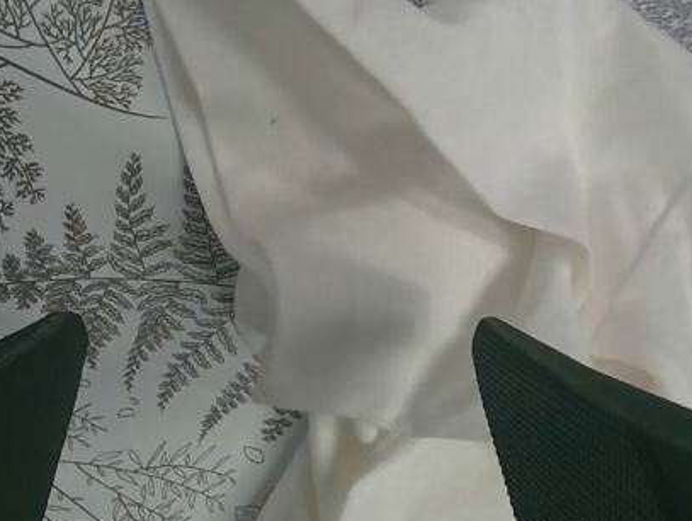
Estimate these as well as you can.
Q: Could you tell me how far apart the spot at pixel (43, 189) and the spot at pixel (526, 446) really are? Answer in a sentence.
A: The straight-line distance between the spot at pixel (43, 189) and the spot at pixel (526, 446) is 12.6 cm.
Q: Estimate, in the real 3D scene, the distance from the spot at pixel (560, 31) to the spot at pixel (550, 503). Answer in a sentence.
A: Going straight from the spot at pixel (560, 31) to the spot at pixel (550, 503) covers 13.0 cm.
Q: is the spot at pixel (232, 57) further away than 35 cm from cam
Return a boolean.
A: False
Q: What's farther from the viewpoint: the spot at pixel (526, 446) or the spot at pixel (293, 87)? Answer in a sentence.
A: For the spot at pixel (526, 446) versus the spot at pixel (293, 87), the deeper object is the spot at pixel (293, 87).
